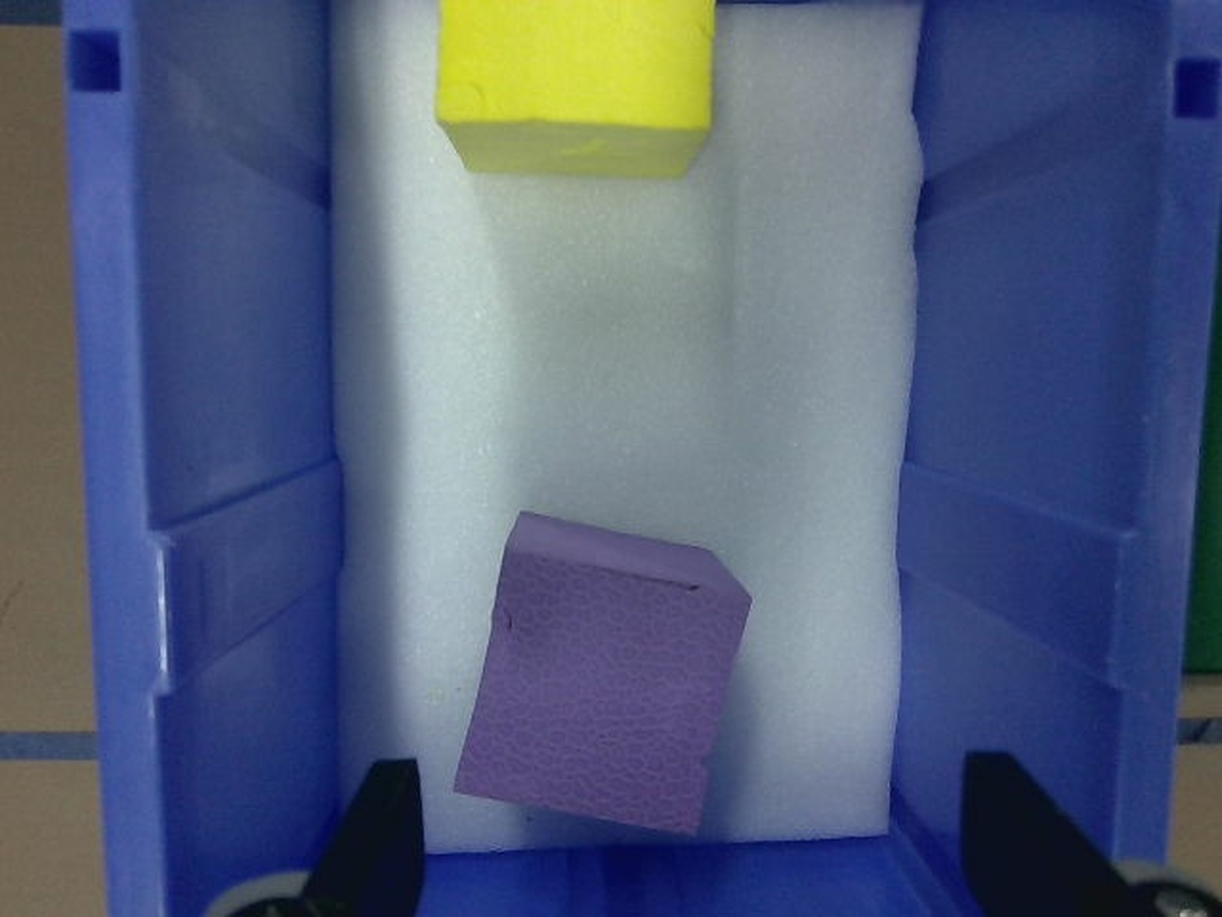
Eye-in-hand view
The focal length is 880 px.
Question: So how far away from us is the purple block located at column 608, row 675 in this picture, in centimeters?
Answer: Somewhere near 21 cm.

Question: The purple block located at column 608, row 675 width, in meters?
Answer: Looks like 0.06 m.

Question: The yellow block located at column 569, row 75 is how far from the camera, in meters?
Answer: It's 0.20 m away.

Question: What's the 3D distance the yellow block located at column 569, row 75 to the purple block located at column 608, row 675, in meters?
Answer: Approximately 0.14 m.

